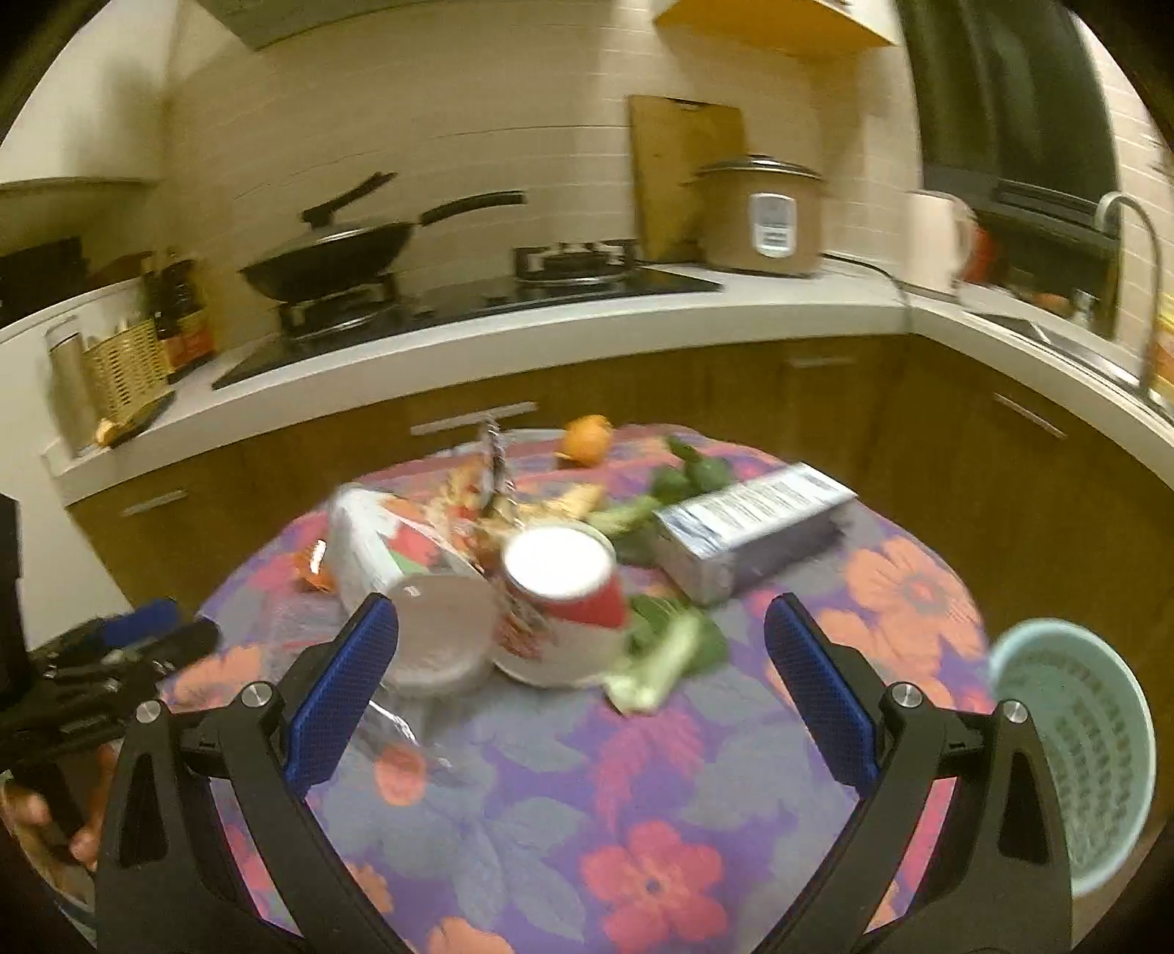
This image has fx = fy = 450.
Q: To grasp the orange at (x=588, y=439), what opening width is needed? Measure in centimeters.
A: Around 4.8 cm
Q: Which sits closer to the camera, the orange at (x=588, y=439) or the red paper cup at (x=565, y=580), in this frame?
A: The red paper cup
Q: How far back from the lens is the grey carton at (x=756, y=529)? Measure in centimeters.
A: Around 25.5 cm
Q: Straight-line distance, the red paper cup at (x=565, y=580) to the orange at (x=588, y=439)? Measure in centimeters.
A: Around 22.3 cm
